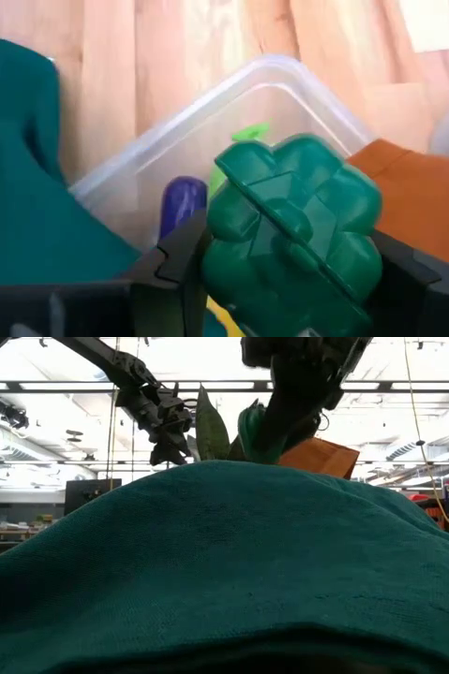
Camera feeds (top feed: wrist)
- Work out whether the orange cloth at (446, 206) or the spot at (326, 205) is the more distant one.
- The orange cloth at (446, 206)
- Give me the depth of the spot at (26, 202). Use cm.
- 15.9 cm
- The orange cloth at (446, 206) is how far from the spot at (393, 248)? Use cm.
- 9.1 cm
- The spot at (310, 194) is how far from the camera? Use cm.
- 6.7 cm
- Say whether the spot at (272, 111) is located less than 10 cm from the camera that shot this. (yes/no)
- No
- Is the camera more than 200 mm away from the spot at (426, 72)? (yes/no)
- Yes
